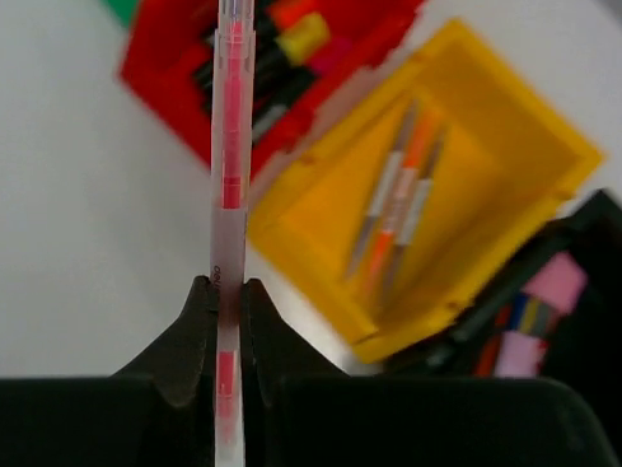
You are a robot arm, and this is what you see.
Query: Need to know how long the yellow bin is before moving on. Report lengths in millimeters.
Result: 179 mm
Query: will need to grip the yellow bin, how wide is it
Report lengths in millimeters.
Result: 118 mm
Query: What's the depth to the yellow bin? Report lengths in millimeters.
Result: 335 mm
